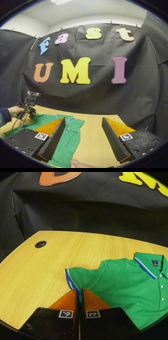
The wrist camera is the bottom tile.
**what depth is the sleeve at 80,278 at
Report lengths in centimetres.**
Roughly 17.3 cm.

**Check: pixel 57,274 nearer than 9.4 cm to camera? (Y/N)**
N.

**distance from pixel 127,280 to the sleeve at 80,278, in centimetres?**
Roughly 13.3 cm.

